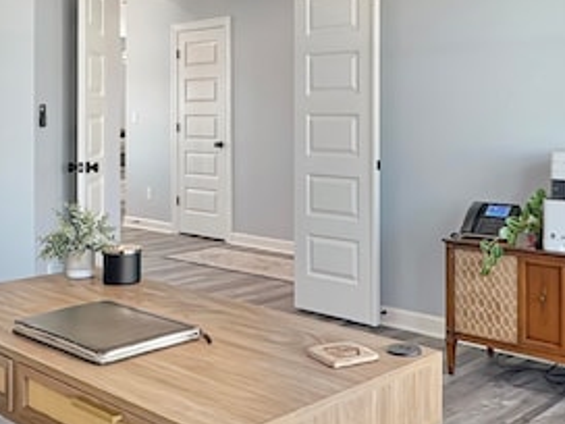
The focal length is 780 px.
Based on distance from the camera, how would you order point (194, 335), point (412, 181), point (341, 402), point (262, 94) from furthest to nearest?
1. point (262, 94)
2. point (412, 181)
3. point (194, 335)
4. point (341, 402)

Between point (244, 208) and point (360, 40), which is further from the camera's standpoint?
point (244, 208)

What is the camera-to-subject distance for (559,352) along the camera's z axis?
348 centimetres

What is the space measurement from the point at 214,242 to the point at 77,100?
3.69 metres

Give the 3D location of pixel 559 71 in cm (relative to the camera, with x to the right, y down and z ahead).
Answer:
(138, -70, 387)

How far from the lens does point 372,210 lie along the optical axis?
4.48 metres

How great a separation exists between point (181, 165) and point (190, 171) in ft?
0.50

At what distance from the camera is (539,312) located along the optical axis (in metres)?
3.53

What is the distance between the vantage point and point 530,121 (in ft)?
13.2

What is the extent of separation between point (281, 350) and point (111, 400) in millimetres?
395

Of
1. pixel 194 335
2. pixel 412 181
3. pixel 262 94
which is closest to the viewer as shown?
pixel 194 335

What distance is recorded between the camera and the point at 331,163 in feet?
15.3

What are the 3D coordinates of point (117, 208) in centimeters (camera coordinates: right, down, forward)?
(-139, -3, 655)

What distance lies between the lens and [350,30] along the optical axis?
447 centimetres

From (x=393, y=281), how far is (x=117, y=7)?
9.33 ft

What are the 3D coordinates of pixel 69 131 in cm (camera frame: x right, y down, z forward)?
(-121, -46, 441)

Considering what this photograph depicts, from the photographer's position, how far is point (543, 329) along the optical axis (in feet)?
11.6

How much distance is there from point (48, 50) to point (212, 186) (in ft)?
12.8

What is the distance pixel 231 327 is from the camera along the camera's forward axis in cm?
175

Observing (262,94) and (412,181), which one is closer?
(412,181)

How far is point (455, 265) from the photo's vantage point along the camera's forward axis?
3840 millimetres

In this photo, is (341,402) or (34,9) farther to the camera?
(34,9)

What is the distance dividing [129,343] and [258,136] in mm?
5940
